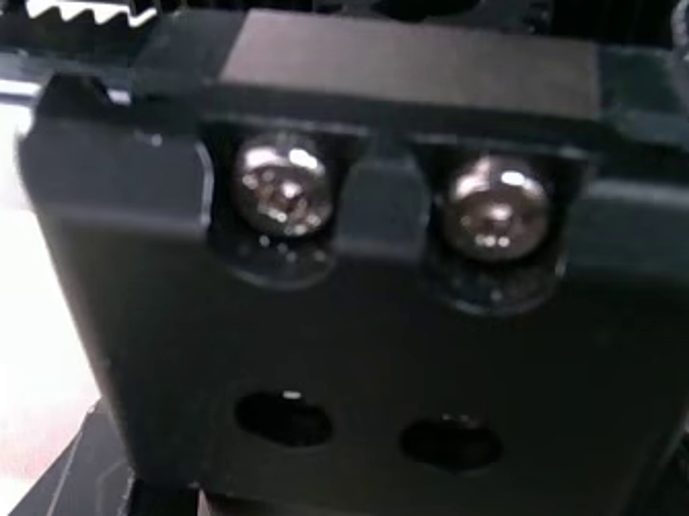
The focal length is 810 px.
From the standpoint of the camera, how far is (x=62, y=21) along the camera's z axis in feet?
0.202

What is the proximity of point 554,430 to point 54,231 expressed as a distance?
3.5 cm

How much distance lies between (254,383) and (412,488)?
1.5cm

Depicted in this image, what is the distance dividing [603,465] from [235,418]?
2.6 centimetres

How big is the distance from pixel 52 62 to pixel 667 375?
0.153 ft

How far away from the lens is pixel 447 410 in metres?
0.053

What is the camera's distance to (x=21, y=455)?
9.7cm

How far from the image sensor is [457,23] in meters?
0.057

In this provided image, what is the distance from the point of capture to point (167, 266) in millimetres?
50

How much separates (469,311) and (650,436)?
16 millimetres

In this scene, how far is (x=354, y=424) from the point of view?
0.055 metres

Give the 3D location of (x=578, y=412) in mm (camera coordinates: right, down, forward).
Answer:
(15, 10, 52)

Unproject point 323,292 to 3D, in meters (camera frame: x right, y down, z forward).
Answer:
(-0.001, 0.002, 0.050)

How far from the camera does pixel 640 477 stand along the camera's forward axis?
56 millimetres

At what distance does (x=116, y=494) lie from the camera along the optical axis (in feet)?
0.215

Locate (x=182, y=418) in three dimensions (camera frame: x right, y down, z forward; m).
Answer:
(-0.012, 0.011, 0.057)

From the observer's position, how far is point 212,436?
0.058 metres
